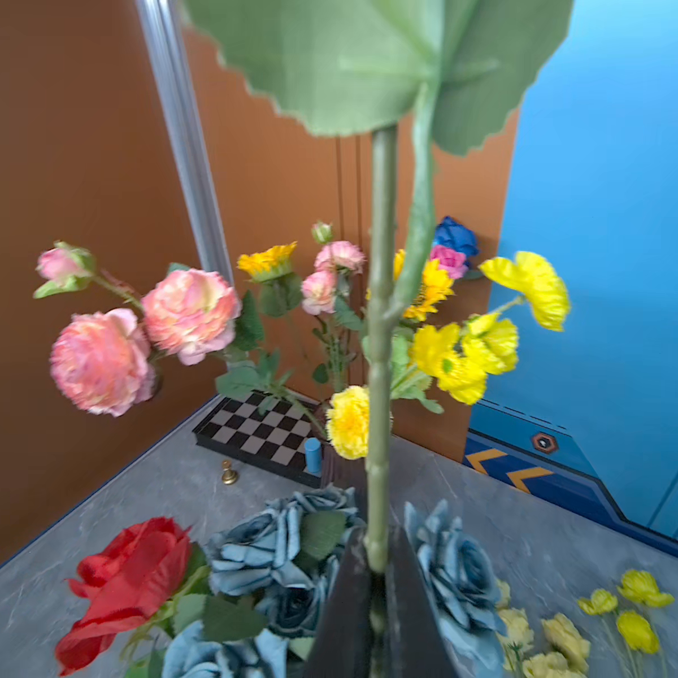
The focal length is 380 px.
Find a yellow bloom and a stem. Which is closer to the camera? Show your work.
Yellow bloom: pixel (527, 274), depth ≈ 28.1 cm
Stem: pixel (384, 137), depth ≈ 6.5 cm
Comparison: 6.5 < 28.1
Closer to the camera: stem
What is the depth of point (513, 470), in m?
0.739
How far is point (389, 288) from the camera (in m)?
0.073
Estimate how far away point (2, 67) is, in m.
0.508
